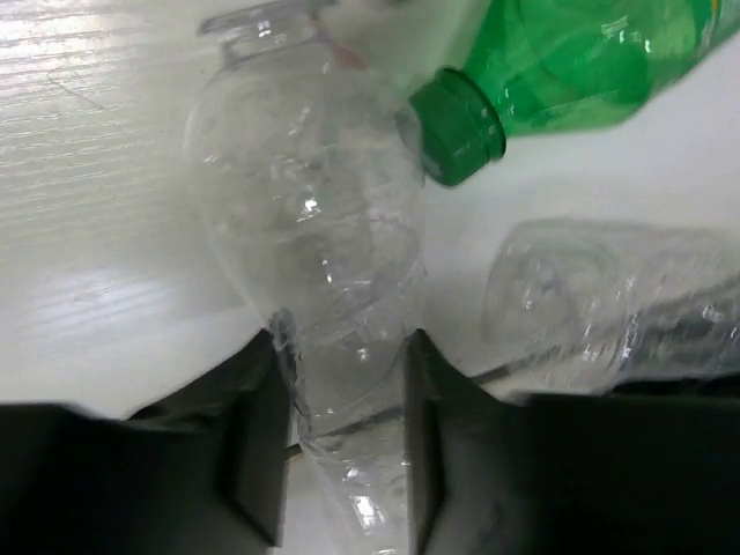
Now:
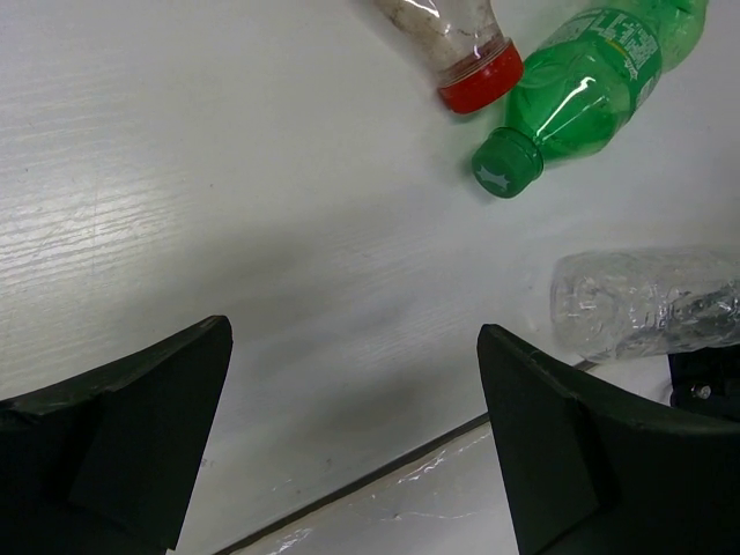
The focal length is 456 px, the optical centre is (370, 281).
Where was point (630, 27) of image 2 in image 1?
out of view
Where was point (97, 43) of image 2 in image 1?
out of view
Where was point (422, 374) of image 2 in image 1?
hidden
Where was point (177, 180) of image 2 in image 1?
out of view
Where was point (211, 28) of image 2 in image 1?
out of view
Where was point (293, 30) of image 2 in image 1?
out of view
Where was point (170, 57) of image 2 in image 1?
out of view
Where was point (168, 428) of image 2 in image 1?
on the gripper
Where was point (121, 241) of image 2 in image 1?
out of view
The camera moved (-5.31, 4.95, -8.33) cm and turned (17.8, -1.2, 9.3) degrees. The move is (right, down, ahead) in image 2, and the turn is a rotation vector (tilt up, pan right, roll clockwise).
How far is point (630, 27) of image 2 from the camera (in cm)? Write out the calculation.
In image 1: out of view, so can't triangulate
Estimated depth ≈ 22.1 cm
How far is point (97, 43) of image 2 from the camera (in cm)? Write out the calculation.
In image 1: out of view, so can't triangulate
Estimated depth ≈ 18.4 cm
